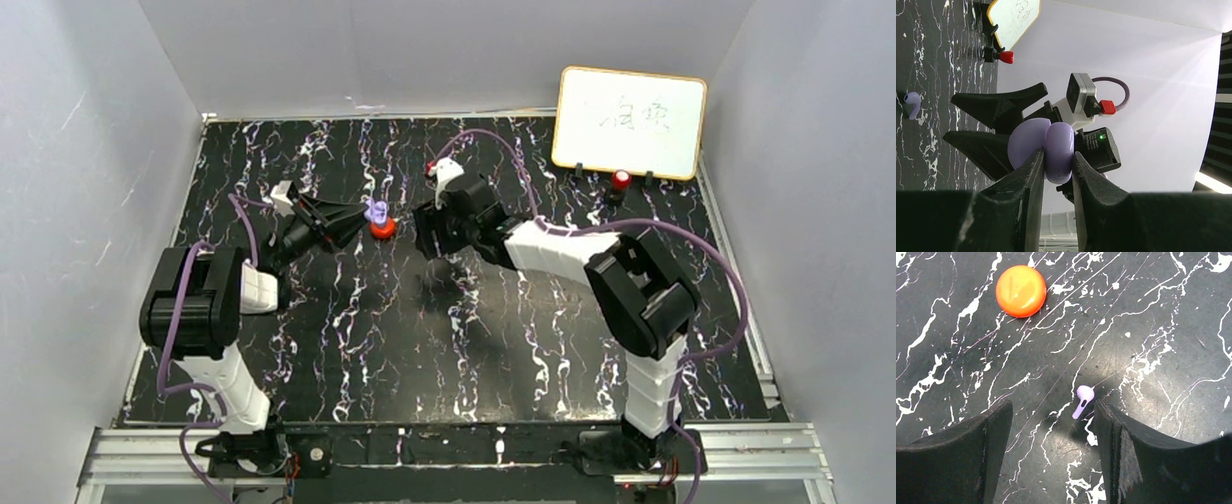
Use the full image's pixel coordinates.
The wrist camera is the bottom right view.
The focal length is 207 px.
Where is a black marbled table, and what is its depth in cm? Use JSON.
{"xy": [1169, 315], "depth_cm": 18.6}
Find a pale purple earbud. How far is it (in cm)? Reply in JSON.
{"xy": [1082, 399], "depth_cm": 19.7}
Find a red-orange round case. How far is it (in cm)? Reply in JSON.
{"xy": [1021, 291], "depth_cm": 19.2}
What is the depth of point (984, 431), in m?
0.093
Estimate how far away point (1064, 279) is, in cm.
20.6
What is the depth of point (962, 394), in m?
0.224
